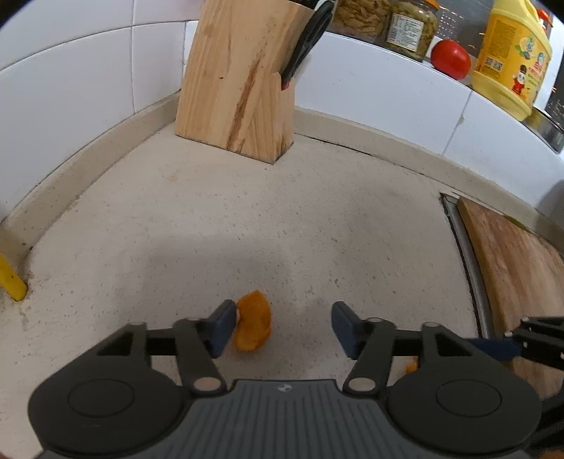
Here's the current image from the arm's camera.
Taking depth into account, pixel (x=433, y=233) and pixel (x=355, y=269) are 14 cm apart.
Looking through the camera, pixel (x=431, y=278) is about 23 cm away.
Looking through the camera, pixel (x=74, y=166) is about 21 cm away.
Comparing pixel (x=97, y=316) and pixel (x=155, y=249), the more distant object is pixel (x=155, y=249).
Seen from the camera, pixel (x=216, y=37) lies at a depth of 24 cm.
